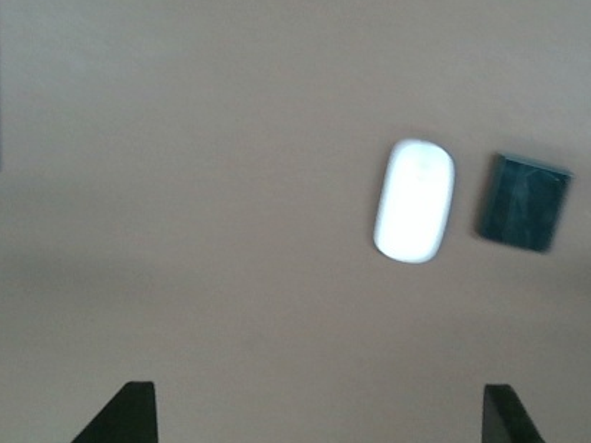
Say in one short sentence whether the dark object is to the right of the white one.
Yes, the dark object is to the right of the white one.
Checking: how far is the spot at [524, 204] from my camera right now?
Maybe 506 millimetres.
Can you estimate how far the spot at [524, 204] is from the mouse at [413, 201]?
They're about 109 millimetres apart.
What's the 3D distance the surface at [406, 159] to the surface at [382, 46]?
Approximately 107 millimetres.
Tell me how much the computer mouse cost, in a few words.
Can't tell from the photo.
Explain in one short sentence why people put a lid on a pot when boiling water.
A lid traps heat, so the water boils sooner.
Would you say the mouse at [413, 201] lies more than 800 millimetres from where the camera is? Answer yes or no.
no
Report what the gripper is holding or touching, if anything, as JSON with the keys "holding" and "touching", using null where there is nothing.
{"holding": null, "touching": null}
